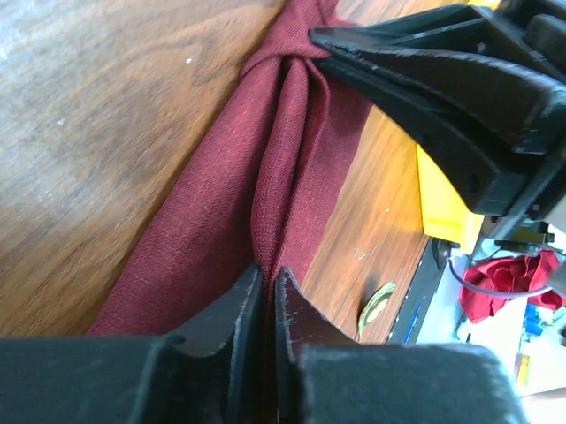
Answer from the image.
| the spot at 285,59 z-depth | 7 in |
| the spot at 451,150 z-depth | 6 in |
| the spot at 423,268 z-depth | 19 in |
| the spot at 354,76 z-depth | 7 in |
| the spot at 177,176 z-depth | 6 in |
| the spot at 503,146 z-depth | 5 in |
